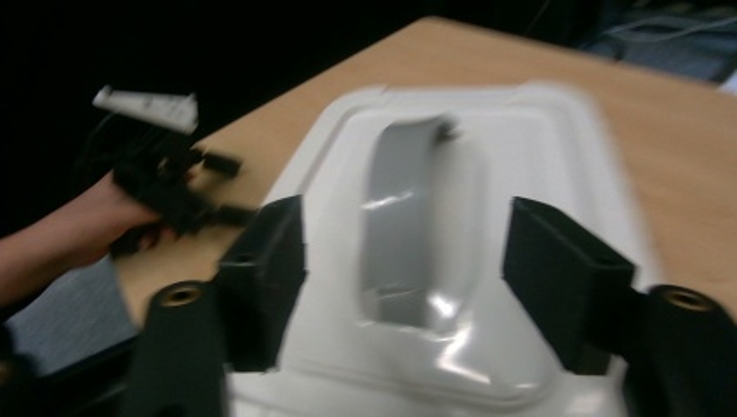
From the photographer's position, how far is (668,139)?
0.369 metres

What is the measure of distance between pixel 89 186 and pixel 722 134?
607mm

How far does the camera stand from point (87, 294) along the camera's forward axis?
3.841 ft

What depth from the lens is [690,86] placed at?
1.380 ft

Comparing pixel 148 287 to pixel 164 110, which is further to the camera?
pixel 148 287

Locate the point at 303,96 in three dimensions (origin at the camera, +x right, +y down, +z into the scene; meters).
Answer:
(-0.094, -0.162, 0.550)

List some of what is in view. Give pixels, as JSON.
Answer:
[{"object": "lid", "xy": [537, 139]}, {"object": "grey handle", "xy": [407, 174]}]

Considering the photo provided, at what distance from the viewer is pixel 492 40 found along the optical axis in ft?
1.869

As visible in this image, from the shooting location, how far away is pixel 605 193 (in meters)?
0.331

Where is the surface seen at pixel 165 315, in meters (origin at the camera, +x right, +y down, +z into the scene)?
(-0.034, 0.018, 0.063)

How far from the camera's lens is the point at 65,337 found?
1072 millimetres

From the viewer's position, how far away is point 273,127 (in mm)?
505

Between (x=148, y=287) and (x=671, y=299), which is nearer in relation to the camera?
(x=671, y=299)

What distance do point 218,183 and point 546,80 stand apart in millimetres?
422

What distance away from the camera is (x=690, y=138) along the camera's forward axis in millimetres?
366

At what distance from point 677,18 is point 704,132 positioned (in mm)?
1773

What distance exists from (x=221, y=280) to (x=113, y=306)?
1.314 metres

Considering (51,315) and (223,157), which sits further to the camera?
(51,315)
